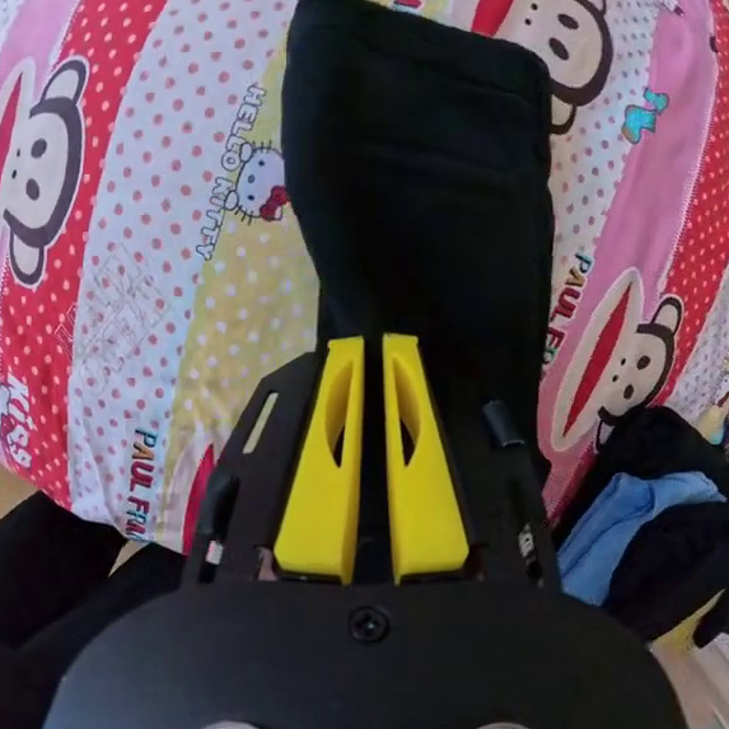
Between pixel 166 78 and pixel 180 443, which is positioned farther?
pixel 180 443

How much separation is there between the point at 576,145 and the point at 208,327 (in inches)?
15.66

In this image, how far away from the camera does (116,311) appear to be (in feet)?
0.915

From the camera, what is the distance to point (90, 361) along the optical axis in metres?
0.288

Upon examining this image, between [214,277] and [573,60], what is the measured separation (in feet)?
1.349

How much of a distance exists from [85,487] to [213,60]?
1.477 feet

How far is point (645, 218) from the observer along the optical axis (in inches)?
11.92

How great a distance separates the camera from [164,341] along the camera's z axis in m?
0.294

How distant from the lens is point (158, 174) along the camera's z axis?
0.245m

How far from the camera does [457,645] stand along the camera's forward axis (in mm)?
43

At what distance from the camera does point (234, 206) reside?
0.865 feet

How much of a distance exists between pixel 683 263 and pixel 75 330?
687mm

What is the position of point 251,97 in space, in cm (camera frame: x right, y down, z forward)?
(-9.4, -21.7, 23.3)

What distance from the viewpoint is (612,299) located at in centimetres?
33.2

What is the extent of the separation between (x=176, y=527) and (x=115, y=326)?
22.9cm

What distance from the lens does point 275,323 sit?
301 mm

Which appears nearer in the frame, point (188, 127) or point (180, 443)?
point (188, 127)

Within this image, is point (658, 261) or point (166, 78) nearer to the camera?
point (166, 78)

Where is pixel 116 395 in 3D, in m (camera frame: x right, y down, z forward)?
(-0.244, 0.032, 0.300)

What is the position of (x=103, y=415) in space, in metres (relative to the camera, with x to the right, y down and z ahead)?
(-0.264, 0.054, 0.303)

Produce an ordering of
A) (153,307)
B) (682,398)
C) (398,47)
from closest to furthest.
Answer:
(398,47) → (153,307) → (682,398)

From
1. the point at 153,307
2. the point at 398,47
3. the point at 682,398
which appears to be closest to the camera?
the point at 398,47

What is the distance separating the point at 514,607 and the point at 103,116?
1.317 ft
